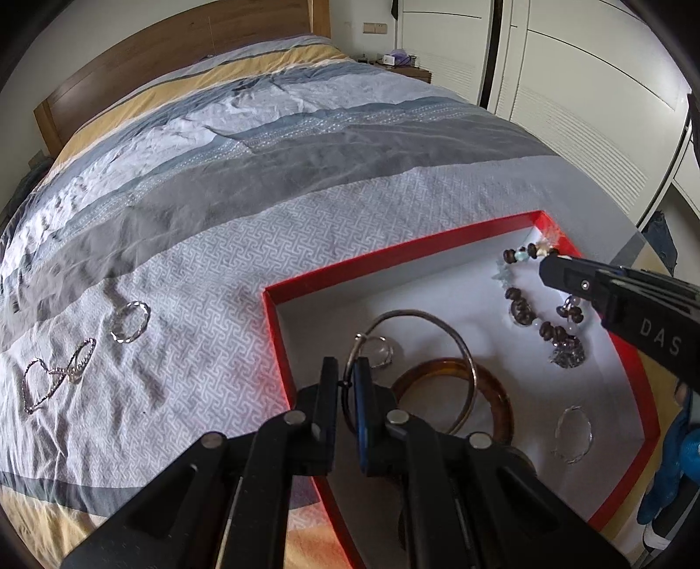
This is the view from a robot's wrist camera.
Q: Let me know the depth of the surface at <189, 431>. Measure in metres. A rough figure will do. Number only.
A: 0.12
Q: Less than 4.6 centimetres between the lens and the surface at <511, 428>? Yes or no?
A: No
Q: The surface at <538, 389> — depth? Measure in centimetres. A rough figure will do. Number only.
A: 13
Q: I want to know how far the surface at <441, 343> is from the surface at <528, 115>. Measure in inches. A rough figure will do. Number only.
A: 50
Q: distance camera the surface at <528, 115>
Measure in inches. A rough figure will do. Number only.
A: 30
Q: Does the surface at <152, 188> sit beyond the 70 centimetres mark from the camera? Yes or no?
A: No
